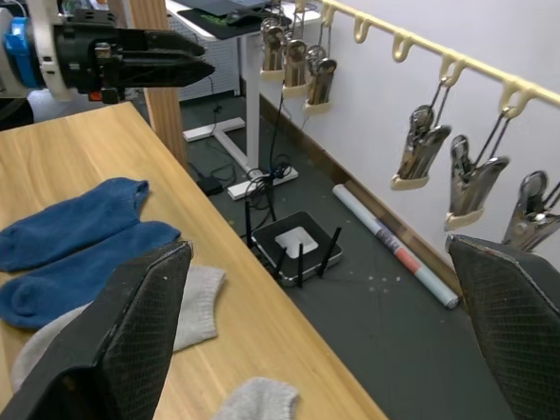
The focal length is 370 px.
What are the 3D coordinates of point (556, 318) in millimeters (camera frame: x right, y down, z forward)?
(48, 19, 63)

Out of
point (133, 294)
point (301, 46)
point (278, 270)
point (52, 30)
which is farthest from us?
point (278, 270)

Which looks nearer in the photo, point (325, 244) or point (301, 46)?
point (301, 46)

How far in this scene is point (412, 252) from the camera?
124.6cm

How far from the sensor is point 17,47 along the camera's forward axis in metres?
0.263

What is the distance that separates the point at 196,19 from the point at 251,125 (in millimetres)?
400

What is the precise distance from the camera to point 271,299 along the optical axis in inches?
14.56

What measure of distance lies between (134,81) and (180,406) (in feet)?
0.854

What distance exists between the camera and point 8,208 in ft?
1.572

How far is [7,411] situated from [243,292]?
326 mm

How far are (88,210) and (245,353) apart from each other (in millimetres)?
269

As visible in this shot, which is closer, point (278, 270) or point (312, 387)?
point (312, 387)

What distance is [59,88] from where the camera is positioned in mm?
282

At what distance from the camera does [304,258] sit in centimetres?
118.2

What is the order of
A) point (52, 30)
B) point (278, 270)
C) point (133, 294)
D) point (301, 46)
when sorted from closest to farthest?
1. point (133, 294)
2. point (52, 30)
3. point (301, 46)
4. point (278, 270)

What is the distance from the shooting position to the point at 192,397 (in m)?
0.303

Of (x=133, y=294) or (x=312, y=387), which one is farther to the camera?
(x=312, y=387)

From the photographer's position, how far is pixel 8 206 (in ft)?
1.576

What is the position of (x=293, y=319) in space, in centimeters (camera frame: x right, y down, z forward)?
(1.3, 10.4, 35.2)

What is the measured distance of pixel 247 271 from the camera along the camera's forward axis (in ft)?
1.296

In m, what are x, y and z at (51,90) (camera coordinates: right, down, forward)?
(-0.172, -0.091, 0.283)

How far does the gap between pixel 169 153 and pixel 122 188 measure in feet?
0.318

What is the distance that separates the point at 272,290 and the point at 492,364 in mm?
303
